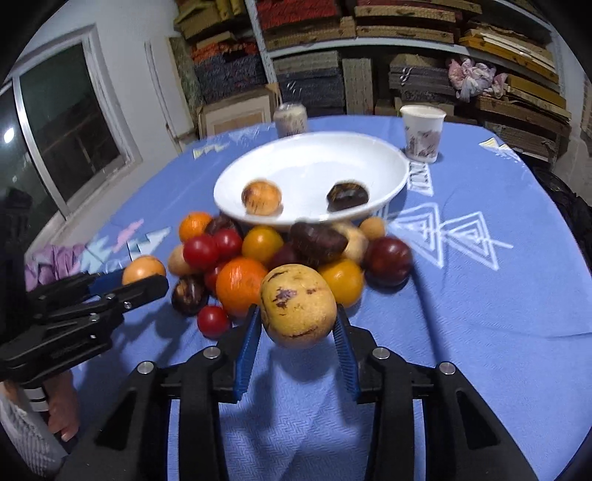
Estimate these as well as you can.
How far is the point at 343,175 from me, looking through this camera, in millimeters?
299 mm.
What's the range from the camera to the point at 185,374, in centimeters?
6.2 cm.
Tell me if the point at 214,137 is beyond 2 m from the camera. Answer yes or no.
No.
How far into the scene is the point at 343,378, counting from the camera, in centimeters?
13.4 cm.
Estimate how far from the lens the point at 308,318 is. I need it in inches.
3.8 in.
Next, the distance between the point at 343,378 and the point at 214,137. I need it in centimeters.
73.4 cm.
